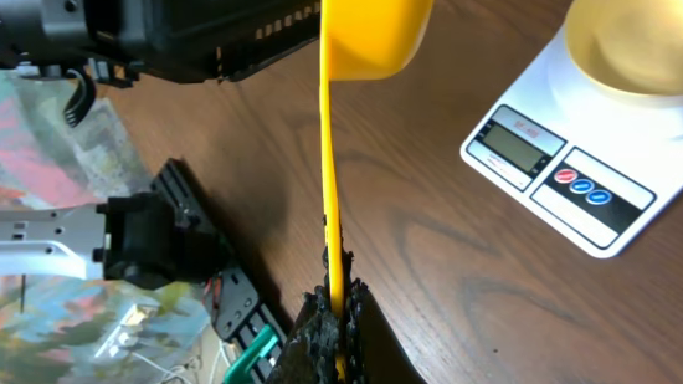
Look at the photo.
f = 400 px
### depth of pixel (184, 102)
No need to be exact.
Pixel (184, 102) has a depth from the camera of 26 inches.

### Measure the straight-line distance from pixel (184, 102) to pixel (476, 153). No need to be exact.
Taking depth into account, pixel (184, 102) and pixel (476, 153) are 20 inches apart.

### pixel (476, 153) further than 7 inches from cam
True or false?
True

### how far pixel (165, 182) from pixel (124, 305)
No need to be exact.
From pixel (165, 182) to pixel (124, 305) it is 35 inches.

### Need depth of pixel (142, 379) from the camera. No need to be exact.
The depth of pixel (142, 379) is 60 inches.

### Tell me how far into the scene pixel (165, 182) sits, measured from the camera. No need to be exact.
Pixel (165, 182) appears at a camera distance of 24 inches.

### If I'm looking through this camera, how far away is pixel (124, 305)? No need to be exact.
The camera sees pixel (124, 305) at a depth of 51 inches.

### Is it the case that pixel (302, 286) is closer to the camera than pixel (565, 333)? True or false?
False

